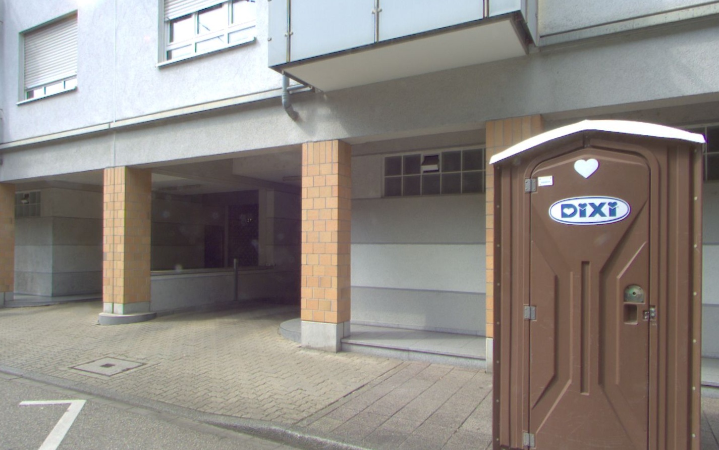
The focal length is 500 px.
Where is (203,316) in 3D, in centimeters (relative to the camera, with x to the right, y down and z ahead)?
(-299, 168, 925)

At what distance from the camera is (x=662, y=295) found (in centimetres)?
288

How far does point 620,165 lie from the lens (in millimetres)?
2985

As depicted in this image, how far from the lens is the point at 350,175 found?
7.05 m

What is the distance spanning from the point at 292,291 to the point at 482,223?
7.49 meters

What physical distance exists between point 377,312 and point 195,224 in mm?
10340

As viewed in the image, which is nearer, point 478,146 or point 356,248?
point 478,146

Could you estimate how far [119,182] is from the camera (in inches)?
350

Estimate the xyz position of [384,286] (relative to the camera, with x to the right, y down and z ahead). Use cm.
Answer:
(38, 93, 786)

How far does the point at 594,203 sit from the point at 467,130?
326 cm

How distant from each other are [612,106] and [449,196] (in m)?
2.61

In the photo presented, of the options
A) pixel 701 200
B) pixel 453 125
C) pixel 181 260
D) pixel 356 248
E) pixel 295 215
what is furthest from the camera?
pixel 181 260

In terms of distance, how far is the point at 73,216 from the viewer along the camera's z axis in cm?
1256

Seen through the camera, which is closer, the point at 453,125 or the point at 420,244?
the point at 453,125

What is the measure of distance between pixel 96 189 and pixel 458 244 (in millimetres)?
10489

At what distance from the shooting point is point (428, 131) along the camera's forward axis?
20.8 feet

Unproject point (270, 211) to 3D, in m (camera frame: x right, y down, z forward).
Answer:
(-2.36, -0.34, 12.94)

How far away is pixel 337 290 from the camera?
672 cm

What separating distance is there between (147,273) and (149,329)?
1.37 metres

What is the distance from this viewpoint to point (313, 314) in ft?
22.5

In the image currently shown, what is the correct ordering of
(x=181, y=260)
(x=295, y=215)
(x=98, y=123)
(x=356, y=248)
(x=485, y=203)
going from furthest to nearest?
1. (x=181, y=260)
2. (x=295, y=215)
3. (x=98, y=123)
4. (x=356, y=248)
5. (x=485, y=203)

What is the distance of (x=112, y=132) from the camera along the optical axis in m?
9.13
